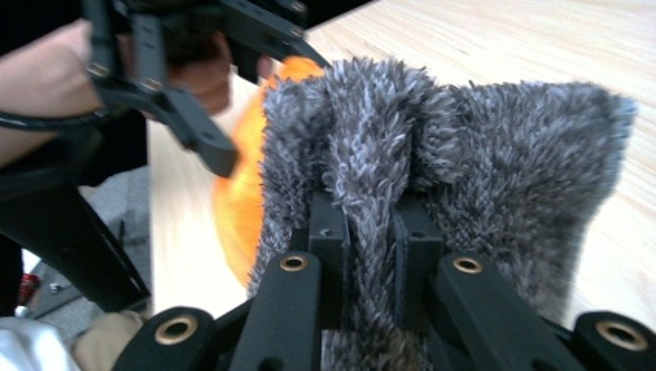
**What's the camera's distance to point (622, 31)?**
Roughly 0.302 m.

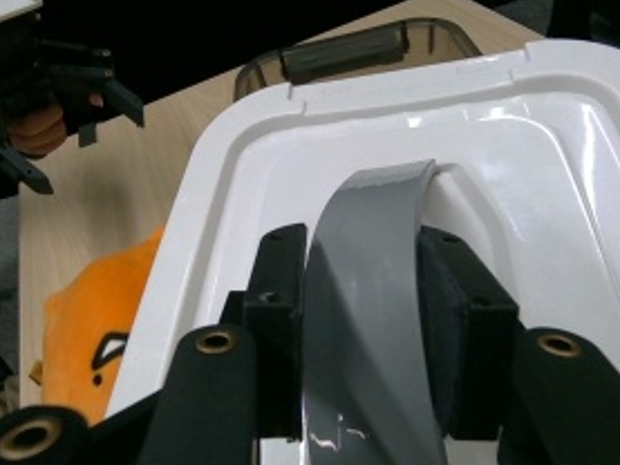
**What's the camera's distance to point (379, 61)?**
Roughly 0.375 m.

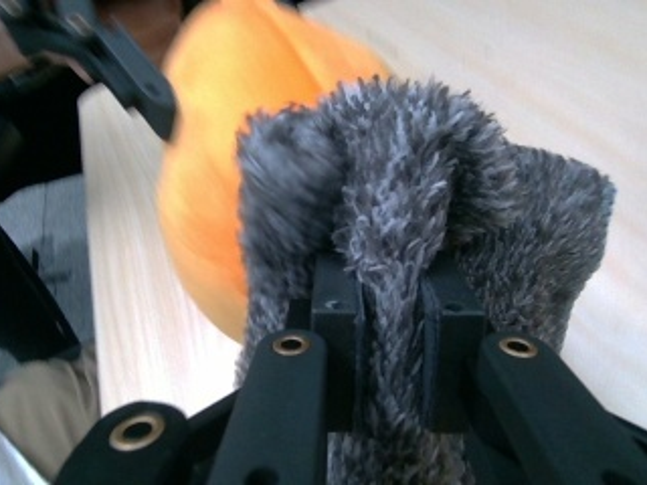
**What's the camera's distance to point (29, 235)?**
Roughly 1.492 m.

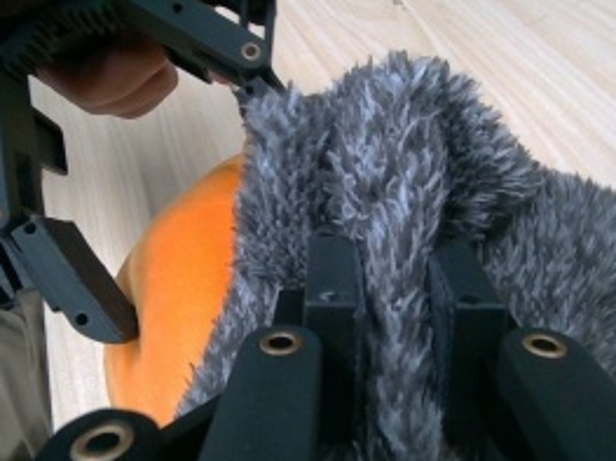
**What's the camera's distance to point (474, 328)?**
Roughly 0.069 m.

